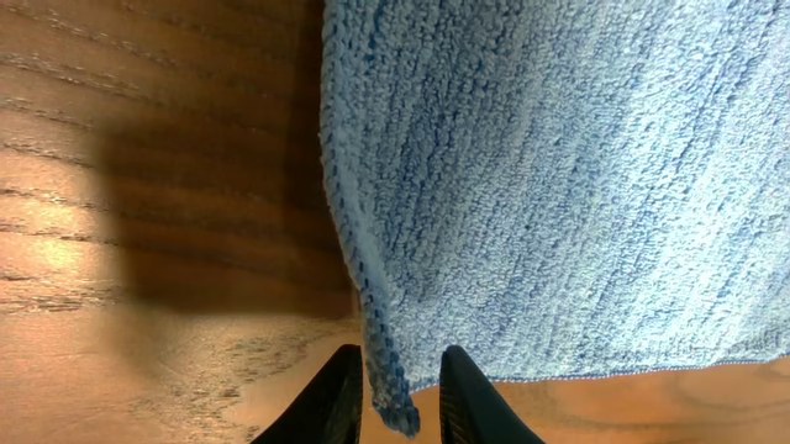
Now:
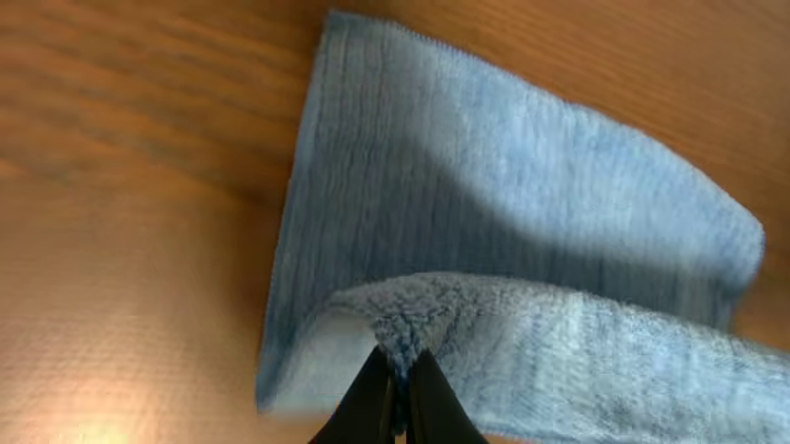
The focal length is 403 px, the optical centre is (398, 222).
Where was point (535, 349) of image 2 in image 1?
out of view
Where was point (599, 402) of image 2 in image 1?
out of view
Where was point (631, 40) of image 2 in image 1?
out of view
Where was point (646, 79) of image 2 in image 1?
out of view
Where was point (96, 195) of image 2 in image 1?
out of view
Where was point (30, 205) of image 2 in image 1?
out of view
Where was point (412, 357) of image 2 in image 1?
on the gripper
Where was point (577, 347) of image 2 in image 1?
out of view
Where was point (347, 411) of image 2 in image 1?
on the gripper
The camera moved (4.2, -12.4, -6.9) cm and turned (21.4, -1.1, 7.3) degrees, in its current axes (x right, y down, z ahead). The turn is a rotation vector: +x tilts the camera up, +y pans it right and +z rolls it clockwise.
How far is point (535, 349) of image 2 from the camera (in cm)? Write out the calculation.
Match in image 1: out of view, so can't triangulate
Depth by eye ≈ 19.7 cm
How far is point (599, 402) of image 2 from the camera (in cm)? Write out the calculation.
Match in image 1: out of view, so can't triangulate
Depth by eye ≈ 20.4 cm
